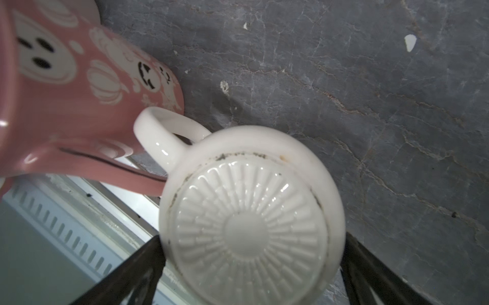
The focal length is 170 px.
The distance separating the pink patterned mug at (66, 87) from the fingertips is 4 inches.
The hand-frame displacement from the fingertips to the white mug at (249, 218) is 0 inches to the right, 1 inch up and 0 inches back.
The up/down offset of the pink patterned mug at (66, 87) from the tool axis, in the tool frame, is 3 inches up.
